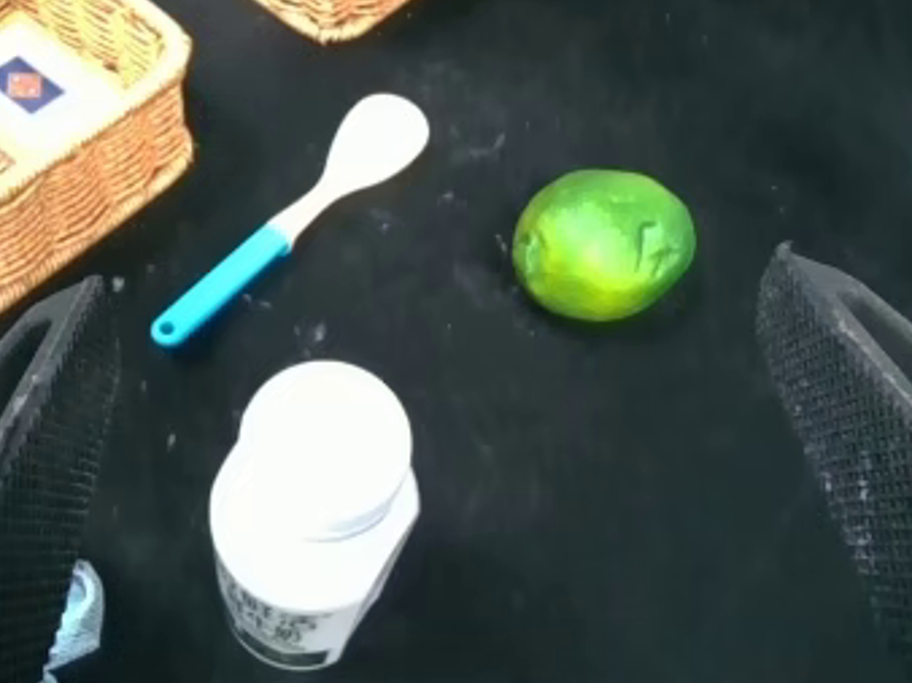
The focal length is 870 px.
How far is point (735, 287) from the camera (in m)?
0.421
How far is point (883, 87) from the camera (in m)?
0.505
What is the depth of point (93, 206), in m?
0.379
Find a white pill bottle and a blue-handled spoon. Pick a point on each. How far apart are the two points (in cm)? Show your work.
White pill bottle: pixel (314, 500), depth ≈ 19.7 cm
Blue-handled spoon: pixel (387, 128), depth ≈ 43.8 cm
Difference across the image ≈ 14.0 cm
Depth difference = 43.8 - 19.7 = 24.1 cm
Straight-line distance = sqrt(difference across the image^2 + depth difference^2) = sqrt(14.0^2 + 24.1^2) = 27.9 cm
